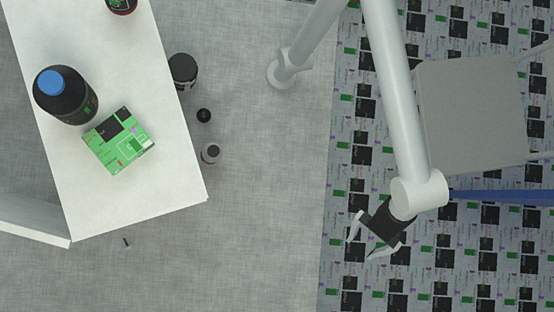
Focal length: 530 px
> What is the distance between the camera and the bottle at pixel <65, 95>? No need to be exact.
2 ft.
> What is the distance between the camera and the surface at <188, 61>? No need to be exact.
4 ft.
> What is the distance between the camera and the surface at <101, 97>? No need to be exact.
3 ft.
